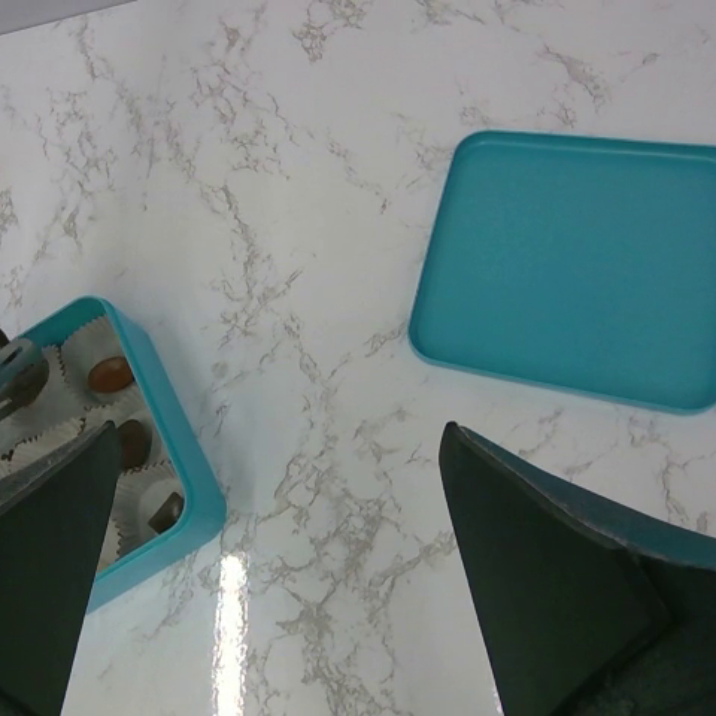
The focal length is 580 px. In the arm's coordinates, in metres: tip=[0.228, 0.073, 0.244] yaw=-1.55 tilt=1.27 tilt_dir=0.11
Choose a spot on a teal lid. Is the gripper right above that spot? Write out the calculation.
Teal lid: at (578, 261)
Spot straight below the gripper: (384, 531)
Gap right in the picture ≈ 0.139 m
Gap up in the picture ≈ 0.166 m
Picture right, in the arm's axes = (cos(yaw), sin(yaw)) = (cos(-1.55), sin(-1.55)) = (0.021, -1.000)
Picture up, in the arm's axes = (-sin(yaw), cos(yaw)) = (1.000, 0.021)
Move = gap right × picture right + gap up × picture up = 0.139 × (0.021, -1.000) + 0.166 × (1.000, 0.021) = (0.169, -0.136) m
New position = tip + move = (0.228, 0.073) + (0.169, -0.136) = (0.397, -0.063) m
Distance to move = √(0.169² + (-0.136)²) = 0.217 m
Lined up (within 0.02 m)? 0.217 ≥ 0.02, so no
